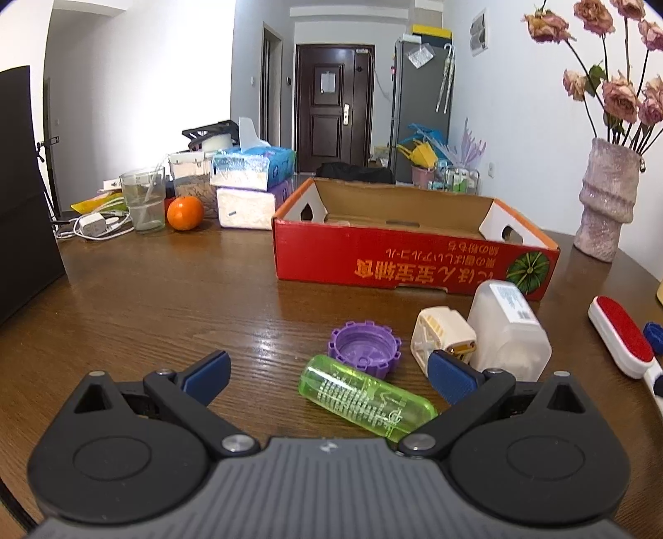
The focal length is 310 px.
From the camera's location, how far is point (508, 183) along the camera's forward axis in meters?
1.446

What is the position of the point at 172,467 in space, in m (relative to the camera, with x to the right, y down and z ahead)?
(-0.031, 0.037, 0.046)

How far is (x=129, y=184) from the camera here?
1.381 ft

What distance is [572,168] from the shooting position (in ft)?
2.809

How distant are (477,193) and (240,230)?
75.49 inches

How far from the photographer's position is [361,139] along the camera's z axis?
437.4cm

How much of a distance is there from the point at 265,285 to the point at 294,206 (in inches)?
4.38

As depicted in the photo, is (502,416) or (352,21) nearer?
(502,416)

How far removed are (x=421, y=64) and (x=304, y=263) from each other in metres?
2.992

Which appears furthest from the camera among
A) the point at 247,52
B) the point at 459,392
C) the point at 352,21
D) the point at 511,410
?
the point at 352,21

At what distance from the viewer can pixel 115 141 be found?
2531 mm

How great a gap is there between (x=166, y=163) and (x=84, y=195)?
3732 mm

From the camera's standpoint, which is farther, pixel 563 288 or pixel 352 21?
pixel 352 21

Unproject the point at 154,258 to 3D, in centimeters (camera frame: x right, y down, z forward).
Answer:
(-25.0, -2.7, 39.2)

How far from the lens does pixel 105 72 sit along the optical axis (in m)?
2.140

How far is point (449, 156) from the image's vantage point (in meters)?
2.164

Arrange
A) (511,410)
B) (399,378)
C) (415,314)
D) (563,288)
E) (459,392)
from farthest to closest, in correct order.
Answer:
1. (563,288)
2. (415,314)
3. (399,378)
4. (459,392)
5. (511,410)

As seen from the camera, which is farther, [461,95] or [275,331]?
[461,95]

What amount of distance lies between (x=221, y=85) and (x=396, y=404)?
9.499 ft

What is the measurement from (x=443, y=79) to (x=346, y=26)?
2.255 m

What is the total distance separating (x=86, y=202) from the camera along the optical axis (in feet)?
1.756

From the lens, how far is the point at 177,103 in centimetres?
232.2

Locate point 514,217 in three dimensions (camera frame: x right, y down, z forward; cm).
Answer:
(28.0, -9.0, 40.5)
